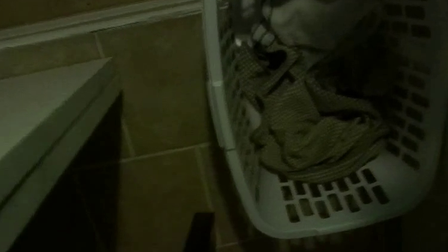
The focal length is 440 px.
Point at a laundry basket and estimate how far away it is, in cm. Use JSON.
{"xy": [294, 209], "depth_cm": 99.4}
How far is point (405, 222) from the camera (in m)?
1.22
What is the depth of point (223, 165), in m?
1.12
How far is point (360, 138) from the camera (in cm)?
100.4
